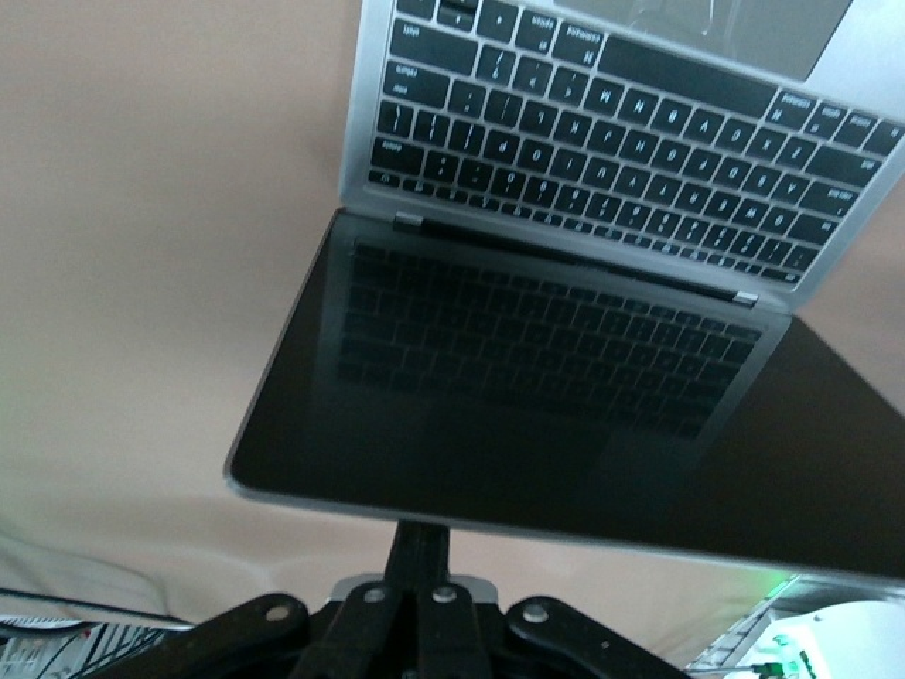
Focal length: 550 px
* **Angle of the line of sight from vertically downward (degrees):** 36
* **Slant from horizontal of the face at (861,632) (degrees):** 70
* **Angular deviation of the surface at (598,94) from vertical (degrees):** 89
